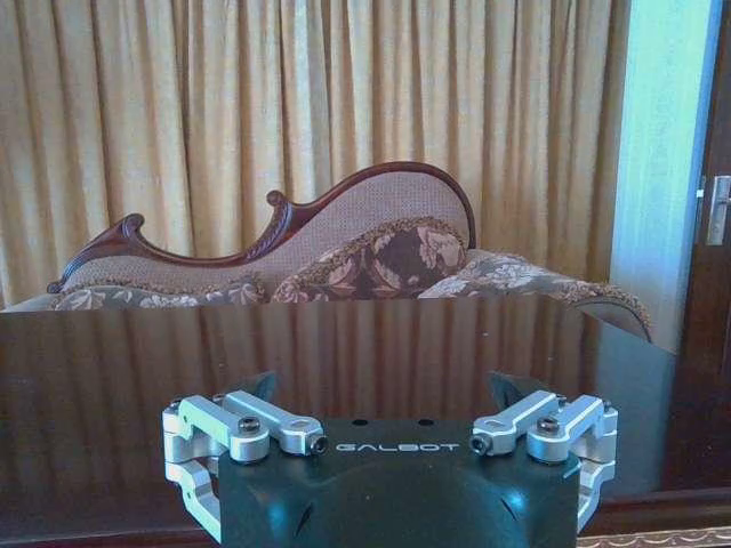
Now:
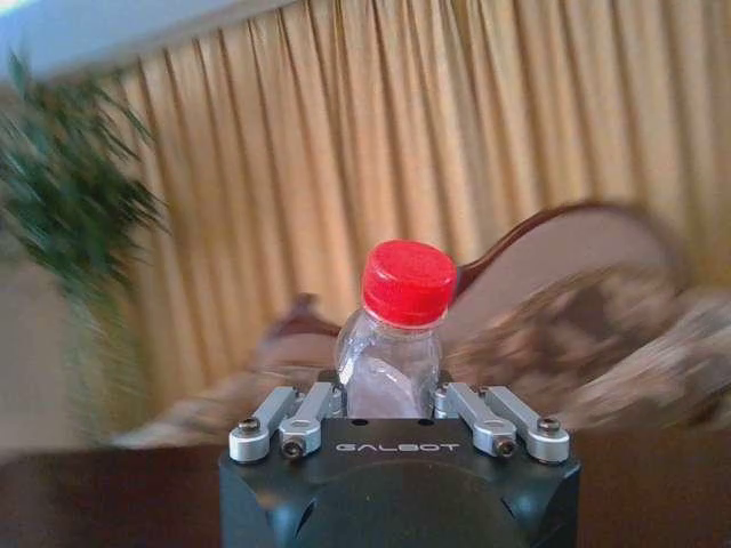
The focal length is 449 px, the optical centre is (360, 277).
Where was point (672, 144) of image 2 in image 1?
[478, 132]
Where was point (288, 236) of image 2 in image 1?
[111, 153]
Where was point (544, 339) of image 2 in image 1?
[363, 273]
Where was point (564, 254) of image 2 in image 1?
[388, 204]
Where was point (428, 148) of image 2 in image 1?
[277, 89]
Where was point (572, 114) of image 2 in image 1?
[408, 88]
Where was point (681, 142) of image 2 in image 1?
[484, 132]
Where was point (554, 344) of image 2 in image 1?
[371, 277]
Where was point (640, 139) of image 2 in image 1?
[456, 123]
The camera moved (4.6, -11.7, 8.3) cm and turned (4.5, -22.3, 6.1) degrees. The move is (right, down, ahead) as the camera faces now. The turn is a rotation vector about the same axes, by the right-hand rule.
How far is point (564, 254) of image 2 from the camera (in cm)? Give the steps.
Match in image 1: (388, 204)
Lens distortion: small
Without the rotation = (388, 204) rotated by (-4.5, 22.3, -6.1) degrees = (569, 222)
Disparity in y = 222 - 254 = -32 px
Pixels from centre = 222 - 277 = -55 px
Depth = (focal length * move down - pixels from centre * move ahead) / disparity = (449 * (-11.7) - (-55) * 8.3) / (-32) = (-5253.3 - (-456.5)) / (-32) = -4796.8 / (-32) = 149.9 cm
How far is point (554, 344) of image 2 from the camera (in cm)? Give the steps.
Match in image 1: (371, 277)
Lens distortion: small
Without the rotation = (371, 277) rotated by (-4.5, 22.3, -6.1) degrees = (559, 303)
Disparity in y = 303 - 344 = -41 px
Pixels from centre = 303 - 277 = 26 px
Depth = (focal length * move down - pixels from centre * move ahead) / disparity = (449 * (-11.7) - 26 * 8.3) / (-41) = (-5253.3 - 215.8) / (-41) = -5469.1 / (-41) = 133.4 cm
